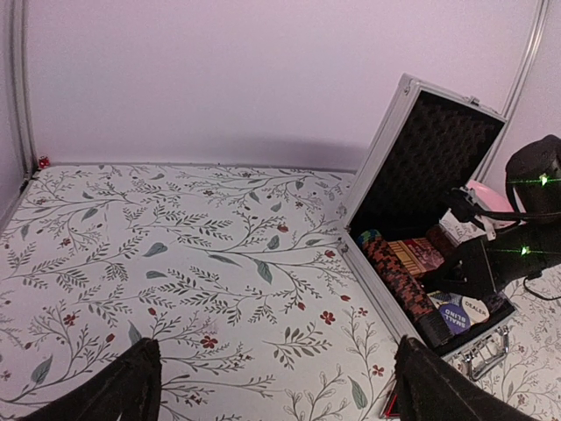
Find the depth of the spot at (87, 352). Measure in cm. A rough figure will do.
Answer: approx. 21 cm
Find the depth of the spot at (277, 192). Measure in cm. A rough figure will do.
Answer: approx. 49 cm
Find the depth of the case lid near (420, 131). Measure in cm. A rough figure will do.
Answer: approx. 31 cm
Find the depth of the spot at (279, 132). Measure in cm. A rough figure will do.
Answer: approx. 56 cm
